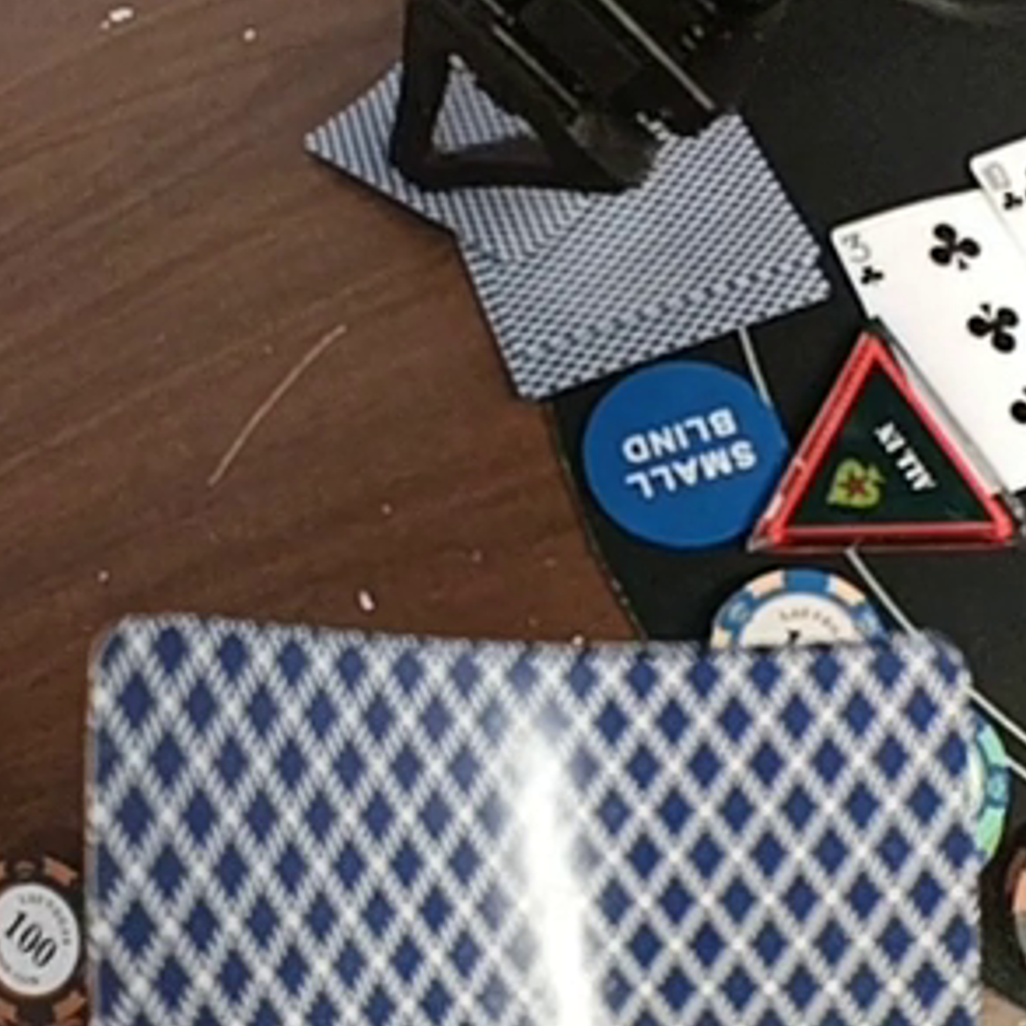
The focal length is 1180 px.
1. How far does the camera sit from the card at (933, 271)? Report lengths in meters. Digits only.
0.304
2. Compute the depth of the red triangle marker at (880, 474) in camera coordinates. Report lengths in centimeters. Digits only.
27.9
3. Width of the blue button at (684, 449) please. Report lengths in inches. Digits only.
1.9
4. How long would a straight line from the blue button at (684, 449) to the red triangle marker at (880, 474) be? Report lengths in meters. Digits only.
0.048
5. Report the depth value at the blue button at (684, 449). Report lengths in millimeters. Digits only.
285
